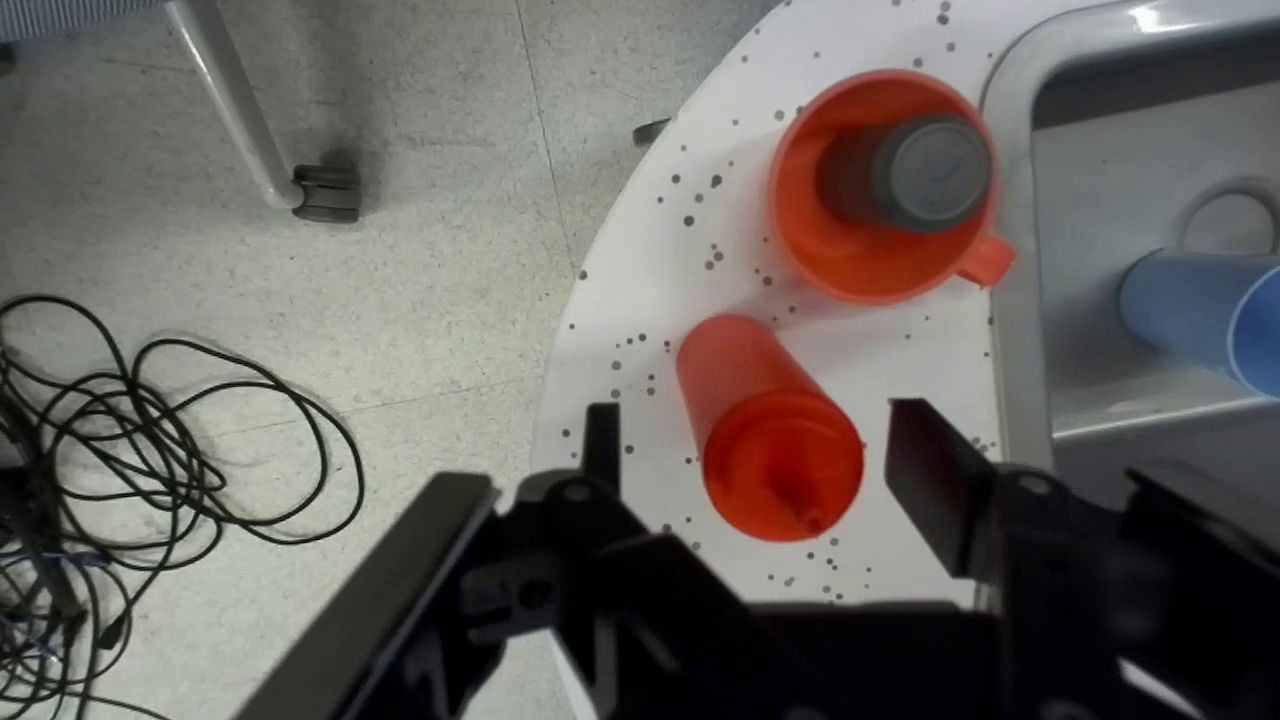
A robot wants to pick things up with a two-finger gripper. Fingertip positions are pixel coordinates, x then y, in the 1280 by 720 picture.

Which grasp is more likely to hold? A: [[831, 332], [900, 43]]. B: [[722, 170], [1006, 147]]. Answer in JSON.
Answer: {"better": "B", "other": "blocked"}

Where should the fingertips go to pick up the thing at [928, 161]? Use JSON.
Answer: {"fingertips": [[723, 177], [1005, 212]]}

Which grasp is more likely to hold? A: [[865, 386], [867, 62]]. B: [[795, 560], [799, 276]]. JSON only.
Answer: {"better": "B", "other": "finger_hits_object"}

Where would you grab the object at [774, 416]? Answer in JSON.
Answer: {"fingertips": [[655, 473], [878, 376]]}

